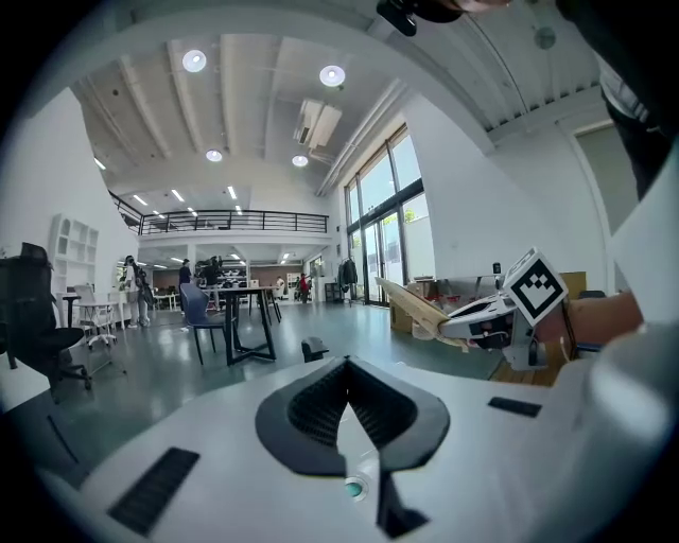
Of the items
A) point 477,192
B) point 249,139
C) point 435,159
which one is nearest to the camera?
point 477,192

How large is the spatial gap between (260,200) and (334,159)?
3.170 meters

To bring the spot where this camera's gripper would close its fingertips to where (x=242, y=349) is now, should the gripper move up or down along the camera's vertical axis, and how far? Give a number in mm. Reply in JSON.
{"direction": "down", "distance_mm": 794}

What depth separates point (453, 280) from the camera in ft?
6.856

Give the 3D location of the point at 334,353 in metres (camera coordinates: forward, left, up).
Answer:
(1.613, 0.074, -0.845)

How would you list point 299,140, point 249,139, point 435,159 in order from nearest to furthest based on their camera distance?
point 435,159 < point 299,140 < point 249,139

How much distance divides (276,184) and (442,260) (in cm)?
637.7

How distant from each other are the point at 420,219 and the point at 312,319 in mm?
3059

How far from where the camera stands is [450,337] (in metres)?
0.213

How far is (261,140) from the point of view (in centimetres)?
432.2

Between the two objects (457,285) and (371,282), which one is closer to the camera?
(457,285)

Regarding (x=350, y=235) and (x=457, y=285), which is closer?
(x=457, y=285)

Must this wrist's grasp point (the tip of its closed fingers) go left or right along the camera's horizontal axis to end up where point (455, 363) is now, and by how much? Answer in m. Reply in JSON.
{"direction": "right", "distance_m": 0.998}

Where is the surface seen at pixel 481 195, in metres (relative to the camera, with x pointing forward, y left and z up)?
(1.598, -1.860, 1.064)

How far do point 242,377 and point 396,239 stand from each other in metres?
3.722

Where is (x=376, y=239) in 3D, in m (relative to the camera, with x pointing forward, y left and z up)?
(4.185, -0.927, 0.970)

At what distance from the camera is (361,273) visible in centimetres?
495.4

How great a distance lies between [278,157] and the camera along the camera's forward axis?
5085 mm

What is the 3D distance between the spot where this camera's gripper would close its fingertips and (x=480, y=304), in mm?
251

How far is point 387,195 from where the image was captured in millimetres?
3700

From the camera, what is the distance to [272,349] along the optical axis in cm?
143.6

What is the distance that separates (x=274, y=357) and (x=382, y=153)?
5057 millimetres

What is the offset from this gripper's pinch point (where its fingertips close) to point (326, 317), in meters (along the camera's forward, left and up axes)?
(3.257, 0.338, -0.865)

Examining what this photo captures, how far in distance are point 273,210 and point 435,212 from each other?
5522mm

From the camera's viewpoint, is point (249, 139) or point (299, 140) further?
point (249, 139)

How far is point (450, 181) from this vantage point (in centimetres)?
197.2

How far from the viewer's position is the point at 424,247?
2.961m
